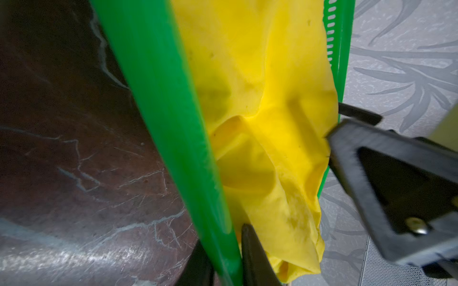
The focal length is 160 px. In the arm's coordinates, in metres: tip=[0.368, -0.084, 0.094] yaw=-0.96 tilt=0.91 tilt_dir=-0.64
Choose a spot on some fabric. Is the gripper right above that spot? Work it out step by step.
Fabric: at (268, 129)
Where the gripper would land: (158, 188)
Error right in the image ≈ 0.079 m
Error up in the image ≈ 0.047 m
Image right, in the arm's axes = (cos(yaw), sin(yaw)) = (cos(-0.96), sin(-0.96)) = (0.574, -0.819)
Image up, in the arm's axes = (-sin(yaw), cos(yaw)) = (0.819, 0.574)
Move = error right × image right + error up × image up = 0.079 × (0.574, -0.819) + 0.047 × (0.819, 0.574) = (0.084, -0.038) m
New position = tip + move = (0.368, -0.084) + (0.084, -0.038) = (0.452, -0.122) m
Distance to move = √(0.084² + (-0.038)²) = 0.092 m
Lined up (within 0.02 m)? 0.092 ≥ 0.02, so no
